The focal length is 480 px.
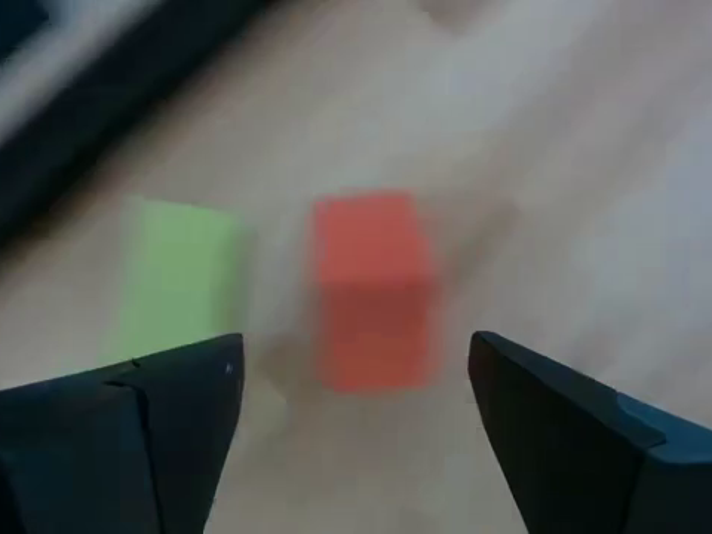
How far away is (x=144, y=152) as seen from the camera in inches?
5.65

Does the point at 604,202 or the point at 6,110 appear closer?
the point at 6,110

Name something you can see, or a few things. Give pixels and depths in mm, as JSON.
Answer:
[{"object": "red block", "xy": [373, 289], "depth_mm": 132}, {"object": "light green block", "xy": [181, 282], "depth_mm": 139}]

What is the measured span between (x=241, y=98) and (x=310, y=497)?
0.398ft

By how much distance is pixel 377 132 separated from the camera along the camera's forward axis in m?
0.150

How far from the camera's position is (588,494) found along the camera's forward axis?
0.071m

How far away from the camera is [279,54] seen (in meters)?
0.151

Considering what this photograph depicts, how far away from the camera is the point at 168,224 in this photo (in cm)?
14.2

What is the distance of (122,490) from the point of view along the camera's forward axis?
51 mm

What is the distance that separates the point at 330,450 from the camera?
0.137m

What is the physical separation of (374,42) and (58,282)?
12.3 centimetres

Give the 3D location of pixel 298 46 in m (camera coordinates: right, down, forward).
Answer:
(-0.018, -0.070, 0.152)

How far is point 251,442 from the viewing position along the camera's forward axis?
13.5 centimetres

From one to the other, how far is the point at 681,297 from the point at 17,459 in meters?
0.169

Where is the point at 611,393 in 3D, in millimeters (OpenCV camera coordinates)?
(39, 20, 77)

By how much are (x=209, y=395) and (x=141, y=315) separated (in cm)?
7.0
